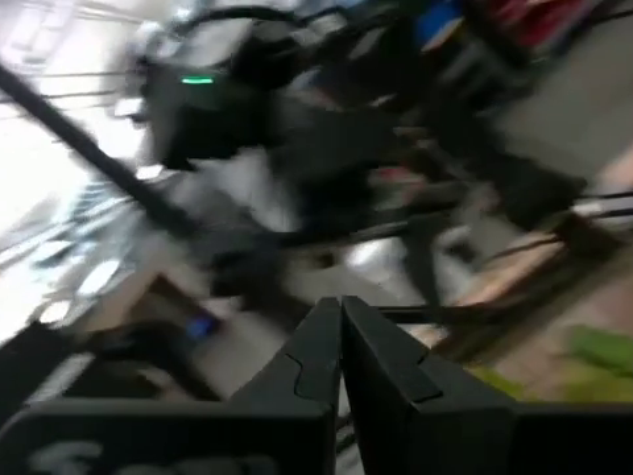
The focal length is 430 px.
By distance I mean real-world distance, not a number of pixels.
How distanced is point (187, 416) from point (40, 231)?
4107 millimetres

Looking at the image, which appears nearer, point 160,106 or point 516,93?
point 160,106

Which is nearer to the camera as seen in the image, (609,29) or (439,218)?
(439,218)

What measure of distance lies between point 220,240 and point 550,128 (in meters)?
3.334

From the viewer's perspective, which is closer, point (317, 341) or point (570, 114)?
point (317, 341)

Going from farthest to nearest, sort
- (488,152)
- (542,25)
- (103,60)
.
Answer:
(542,25)
(103,60)
(488,152)

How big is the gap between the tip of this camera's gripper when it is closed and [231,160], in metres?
0.203

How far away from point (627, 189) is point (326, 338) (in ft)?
2.173

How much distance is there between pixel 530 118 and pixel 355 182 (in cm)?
370.2

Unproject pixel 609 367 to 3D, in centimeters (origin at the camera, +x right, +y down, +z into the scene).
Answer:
(28.2, 12.5, 42.0)

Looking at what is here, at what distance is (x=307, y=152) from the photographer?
0.259m

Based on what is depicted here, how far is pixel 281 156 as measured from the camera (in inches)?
10.88

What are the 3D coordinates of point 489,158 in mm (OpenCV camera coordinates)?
(216, -98, 543)

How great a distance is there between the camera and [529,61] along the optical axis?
378.6 cm

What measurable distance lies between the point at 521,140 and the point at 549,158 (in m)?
0.589

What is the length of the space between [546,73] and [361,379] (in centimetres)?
452.0

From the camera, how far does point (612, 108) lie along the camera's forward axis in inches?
100.24

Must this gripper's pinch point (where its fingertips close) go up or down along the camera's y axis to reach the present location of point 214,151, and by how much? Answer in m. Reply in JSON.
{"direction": "up", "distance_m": 0.076}

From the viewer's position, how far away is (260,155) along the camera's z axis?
0.954 ft

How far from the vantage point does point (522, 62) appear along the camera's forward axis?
12.447 ft

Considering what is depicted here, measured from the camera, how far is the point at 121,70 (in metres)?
3.585

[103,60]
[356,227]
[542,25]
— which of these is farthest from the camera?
[542,25]

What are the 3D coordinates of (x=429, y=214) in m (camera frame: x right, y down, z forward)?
(0.075, -0.015, 0.289)

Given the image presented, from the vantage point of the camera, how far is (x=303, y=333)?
82 mm

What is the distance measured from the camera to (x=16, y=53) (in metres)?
2.569

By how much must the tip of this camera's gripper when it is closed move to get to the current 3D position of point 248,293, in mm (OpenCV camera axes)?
(-46, 15, 146)

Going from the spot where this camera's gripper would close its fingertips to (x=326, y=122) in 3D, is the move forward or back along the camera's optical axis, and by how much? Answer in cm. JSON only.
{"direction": "forward", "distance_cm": 12.6}
